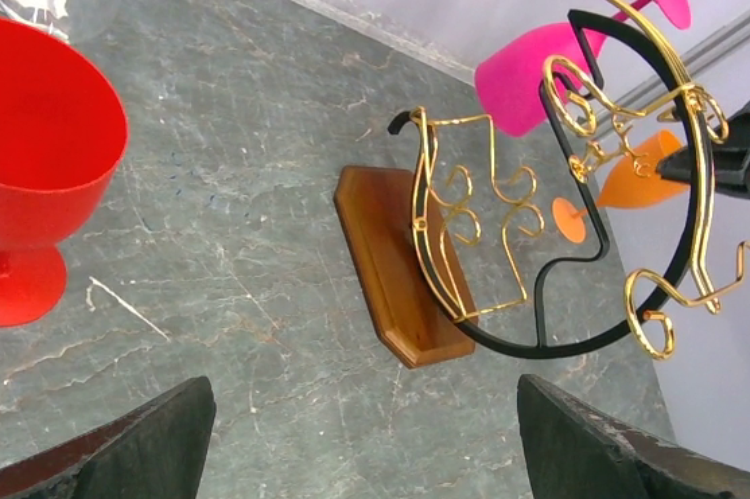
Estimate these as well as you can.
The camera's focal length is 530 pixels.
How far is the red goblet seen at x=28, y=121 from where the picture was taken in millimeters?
261 mm
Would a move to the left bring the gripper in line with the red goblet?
yep
